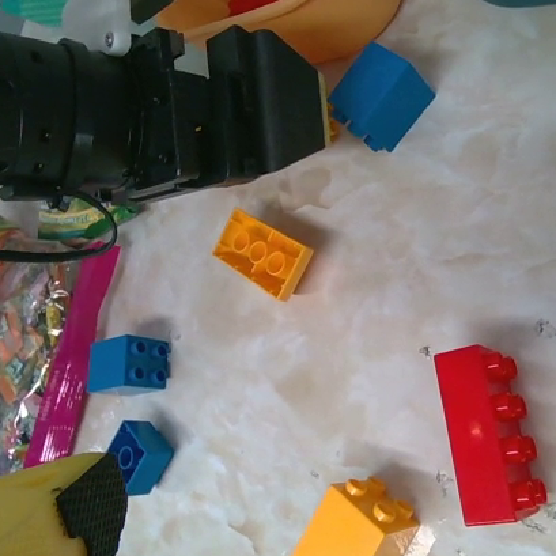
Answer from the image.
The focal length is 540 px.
How far forward, along the gripper's axis, is the orange lego at (356, 537) from the tips of the jaws?
A. 2.6 centimetres
B. 7.7 centimetres
C. 1.5 centimetres
D. 4.4 centimetres
-> B
Give the distance from the end effector fingertips to the long red lego at (490, 432).
A. 6.9 centimetres
B. 4.2 centimetres
C. 11.5 centimetres
D. 2.5 centimetres
-> C
Is the closest approach of the TCP's axis to the orange lego at (356, 537) within 5 centimetres?
A. Yes
B. No
-> B
